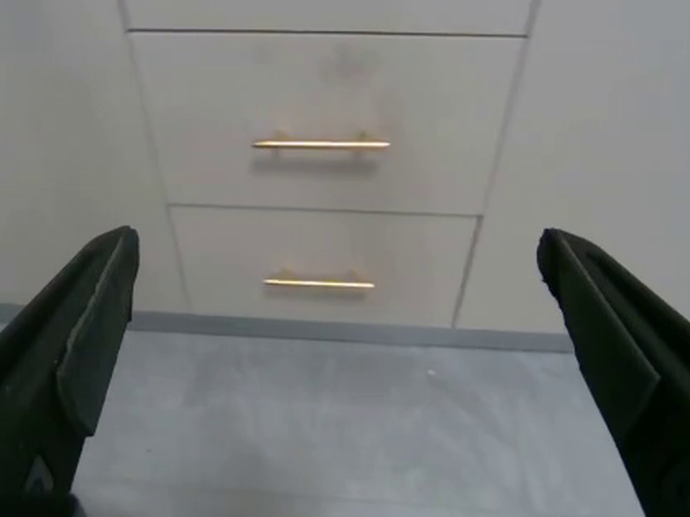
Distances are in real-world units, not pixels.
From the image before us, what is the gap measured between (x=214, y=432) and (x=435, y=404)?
1.104ft

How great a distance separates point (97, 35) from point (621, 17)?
20.82 inches

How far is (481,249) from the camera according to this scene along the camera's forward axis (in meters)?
0.762

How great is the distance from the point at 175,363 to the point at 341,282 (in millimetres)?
316

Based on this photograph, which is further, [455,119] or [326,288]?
[326,288]

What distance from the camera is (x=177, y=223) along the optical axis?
737 millimetres

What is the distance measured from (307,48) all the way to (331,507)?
0.575 m

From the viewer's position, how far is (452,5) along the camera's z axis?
0.529 m

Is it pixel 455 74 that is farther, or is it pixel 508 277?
pixel 508 277

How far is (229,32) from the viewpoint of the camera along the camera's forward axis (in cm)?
54.7

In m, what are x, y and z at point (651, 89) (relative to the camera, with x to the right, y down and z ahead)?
(0.321, -0.179, 0.592)

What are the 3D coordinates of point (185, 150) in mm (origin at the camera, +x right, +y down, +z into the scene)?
(-198, -134, 651)

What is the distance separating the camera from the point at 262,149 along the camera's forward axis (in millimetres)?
646

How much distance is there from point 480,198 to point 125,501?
622mm

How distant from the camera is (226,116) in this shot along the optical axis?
61.7 cm

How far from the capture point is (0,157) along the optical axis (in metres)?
0.662

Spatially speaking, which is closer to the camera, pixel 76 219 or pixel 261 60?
pixel 261 60

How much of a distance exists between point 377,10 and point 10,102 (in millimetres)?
440

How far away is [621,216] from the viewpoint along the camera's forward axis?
715 millimetres

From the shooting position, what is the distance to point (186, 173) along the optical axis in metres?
0.676

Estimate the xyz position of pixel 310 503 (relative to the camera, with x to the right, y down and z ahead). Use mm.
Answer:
(-48, 328, 723)
